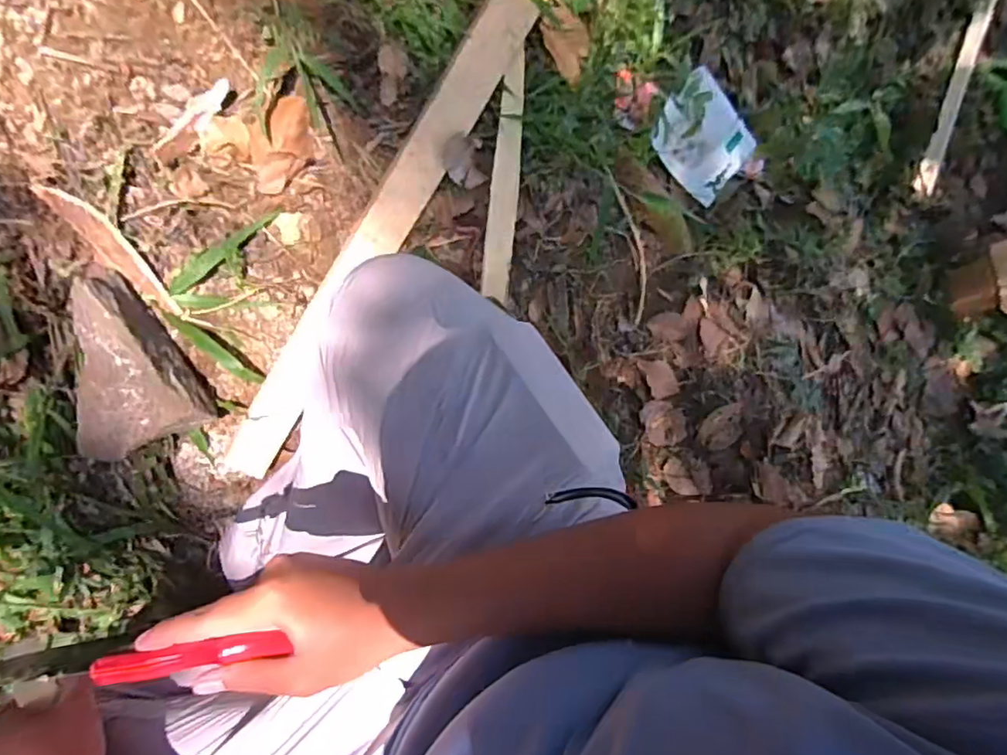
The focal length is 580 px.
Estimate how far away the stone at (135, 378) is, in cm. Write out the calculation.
Endpoints: (113, 273), (113, 461)
Physical size ≈ 18.9 cm
Apparent size = 461 - 273 = 188 px
Distance = focal length * physical size / apparent size = 580 * 18.9 / 188 = 58.3 cm
